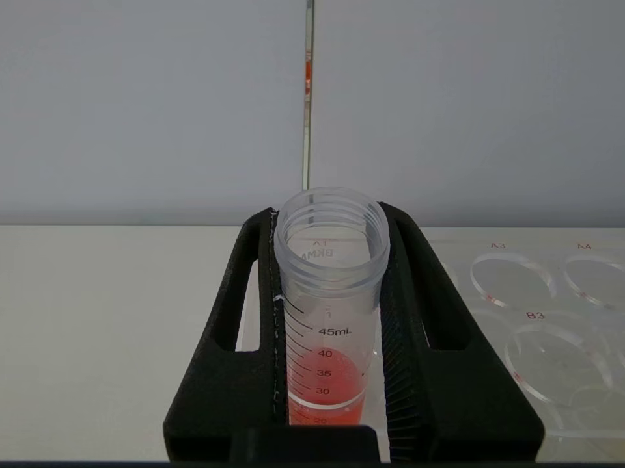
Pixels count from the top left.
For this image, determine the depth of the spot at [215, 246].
27.6 cm
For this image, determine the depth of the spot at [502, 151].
28.0 cm
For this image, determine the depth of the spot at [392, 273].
10.8 cm
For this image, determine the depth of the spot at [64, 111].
24.6 cm
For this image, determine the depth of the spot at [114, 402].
19.0 cm
